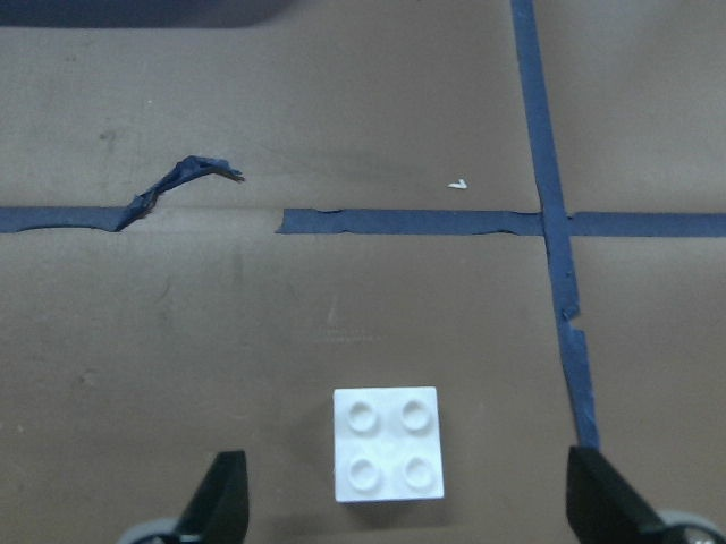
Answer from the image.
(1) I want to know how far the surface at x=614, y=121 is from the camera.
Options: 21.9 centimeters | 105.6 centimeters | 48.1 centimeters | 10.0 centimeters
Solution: 21.9 centimeters
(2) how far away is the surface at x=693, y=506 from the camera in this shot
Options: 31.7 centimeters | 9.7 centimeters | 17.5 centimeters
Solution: 17.5 centimeters
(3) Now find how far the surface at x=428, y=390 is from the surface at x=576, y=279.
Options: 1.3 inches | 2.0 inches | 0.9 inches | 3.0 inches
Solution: 3.0 inches
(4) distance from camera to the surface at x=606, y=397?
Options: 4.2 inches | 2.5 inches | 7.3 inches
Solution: 7.3 inches
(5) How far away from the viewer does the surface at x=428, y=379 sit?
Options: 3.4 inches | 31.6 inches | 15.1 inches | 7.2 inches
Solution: 7.2 inches
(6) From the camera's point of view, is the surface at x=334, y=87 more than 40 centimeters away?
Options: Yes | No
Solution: No
